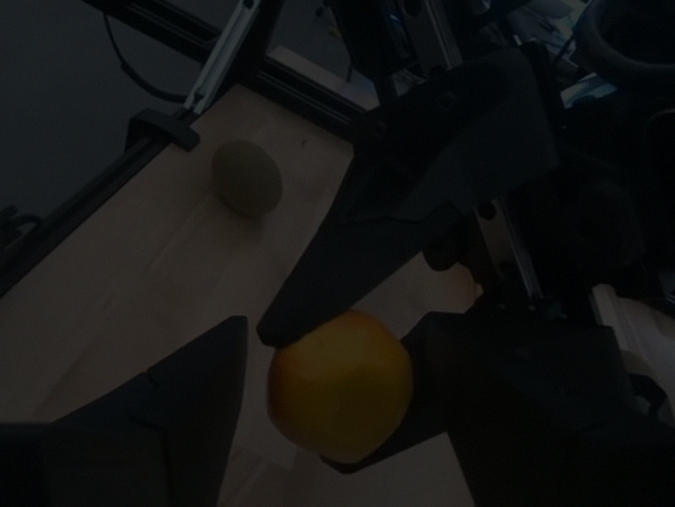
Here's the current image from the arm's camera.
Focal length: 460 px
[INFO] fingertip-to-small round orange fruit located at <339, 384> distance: 2.6 cm
